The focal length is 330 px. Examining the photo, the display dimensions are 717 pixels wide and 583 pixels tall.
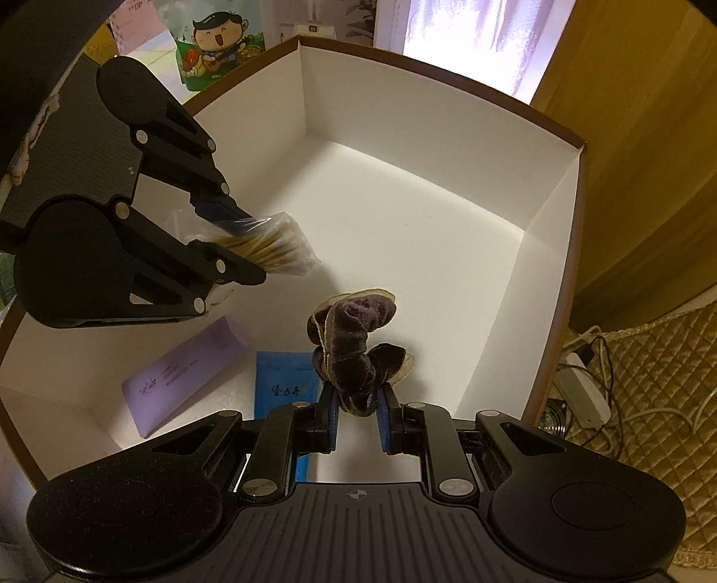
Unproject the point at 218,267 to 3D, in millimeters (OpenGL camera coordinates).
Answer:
(-68, 21, -153)

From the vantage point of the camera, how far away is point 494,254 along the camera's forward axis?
0.845 feet

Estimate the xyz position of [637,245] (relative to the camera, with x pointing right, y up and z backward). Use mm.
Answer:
(491, 115, -428)

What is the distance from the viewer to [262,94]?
8.48 inches

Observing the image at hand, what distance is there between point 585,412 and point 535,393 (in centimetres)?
52.2

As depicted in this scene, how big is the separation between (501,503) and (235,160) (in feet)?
0.886

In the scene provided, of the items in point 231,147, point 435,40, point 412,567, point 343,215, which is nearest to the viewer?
point 412,567

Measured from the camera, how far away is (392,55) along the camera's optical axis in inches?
7.51

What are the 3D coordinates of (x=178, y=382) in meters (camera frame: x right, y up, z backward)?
(-0.116, -0.047, -0.192)

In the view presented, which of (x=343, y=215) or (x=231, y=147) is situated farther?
(x=343, y=215)

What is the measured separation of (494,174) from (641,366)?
0.489m

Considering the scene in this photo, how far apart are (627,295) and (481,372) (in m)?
0.582

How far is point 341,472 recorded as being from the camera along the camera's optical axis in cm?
19.3

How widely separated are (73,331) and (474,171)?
12.44 inches

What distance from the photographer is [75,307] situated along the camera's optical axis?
78 millimetres

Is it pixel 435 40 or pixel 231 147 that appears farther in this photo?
pixel 435 40

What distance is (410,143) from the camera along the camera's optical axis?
256mm

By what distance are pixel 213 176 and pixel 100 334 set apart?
0.448 feet

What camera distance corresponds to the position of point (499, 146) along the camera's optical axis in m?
0.213

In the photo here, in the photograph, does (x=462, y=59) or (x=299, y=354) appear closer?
(x=299, y=354)

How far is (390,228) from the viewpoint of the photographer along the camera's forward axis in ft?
0.861

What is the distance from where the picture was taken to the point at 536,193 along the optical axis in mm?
228

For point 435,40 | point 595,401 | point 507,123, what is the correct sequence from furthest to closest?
point 435,40, point 595,401, point 507,123
